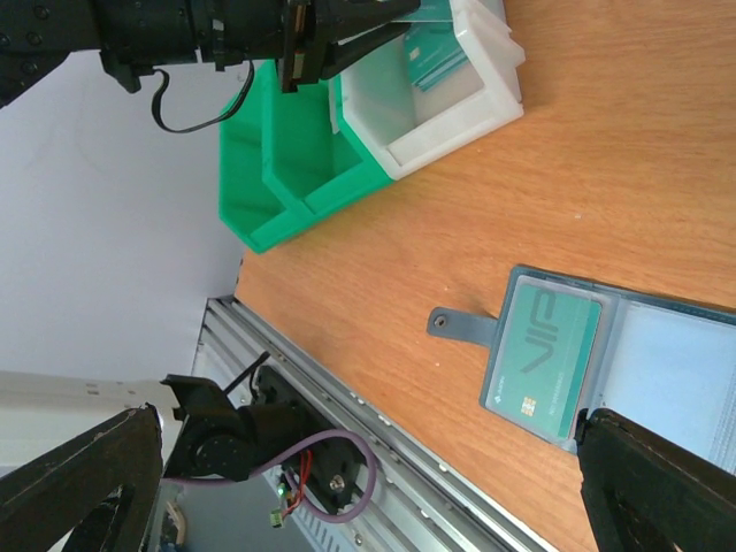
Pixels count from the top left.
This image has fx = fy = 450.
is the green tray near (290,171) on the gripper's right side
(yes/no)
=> no
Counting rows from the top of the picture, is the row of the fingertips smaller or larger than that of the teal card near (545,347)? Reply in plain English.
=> The row number is larger for the fingertips.
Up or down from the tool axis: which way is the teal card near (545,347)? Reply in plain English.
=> In the end effector's frame, pointing straight at the teal card near (545,347) requires the gripper to move down.
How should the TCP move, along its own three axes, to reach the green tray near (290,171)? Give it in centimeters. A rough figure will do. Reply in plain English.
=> You'd move 8 cm left, 3 cm down and 38 cm forward.
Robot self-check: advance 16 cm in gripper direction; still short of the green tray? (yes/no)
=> yes
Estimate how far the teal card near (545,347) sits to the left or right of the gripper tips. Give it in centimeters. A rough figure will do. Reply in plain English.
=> Should be 11 cm right.
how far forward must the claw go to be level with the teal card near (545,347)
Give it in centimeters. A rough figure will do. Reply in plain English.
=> 16 cm or so.
